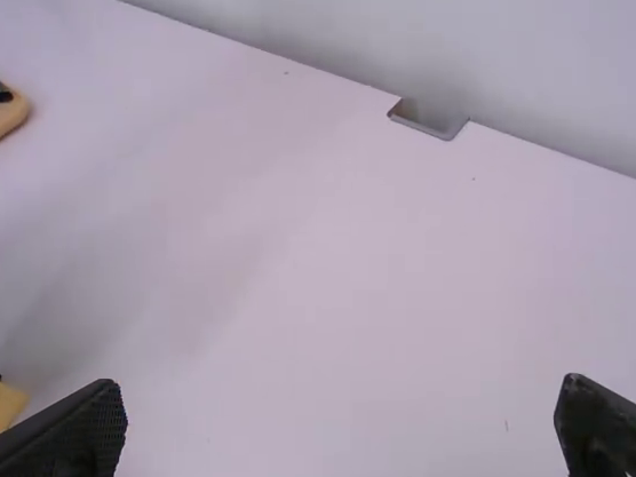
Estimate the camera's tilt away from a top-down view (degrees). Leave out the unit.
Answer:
38
